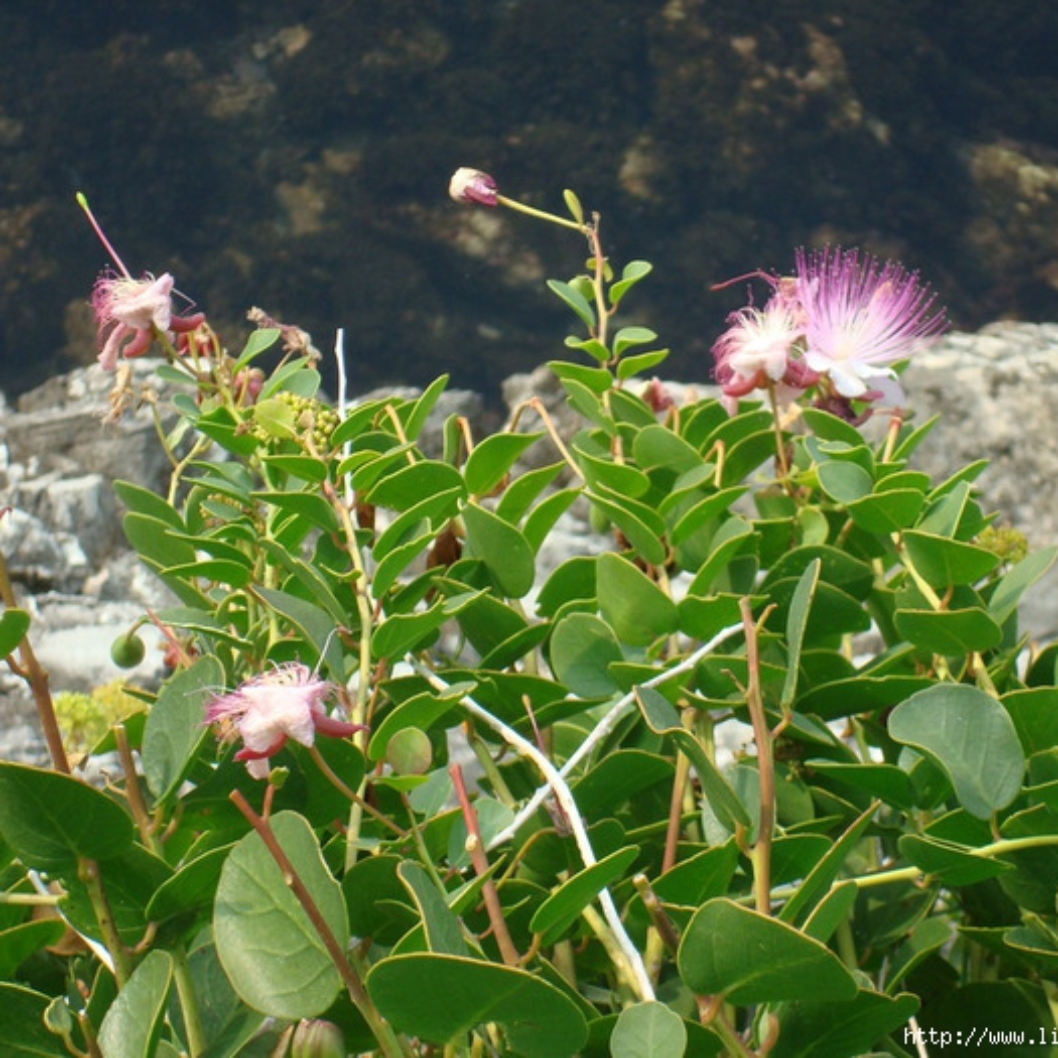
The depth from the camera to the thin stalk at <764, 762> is 26.7 inches.
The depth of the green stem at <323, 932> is 25.5 inches.
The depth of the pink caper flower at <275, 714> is 28.5 inches.
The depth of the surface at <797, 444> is 39.8 inches.
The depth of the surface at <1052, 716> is 31.6 inches.
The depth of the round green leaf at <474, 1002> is 24.8 inches.
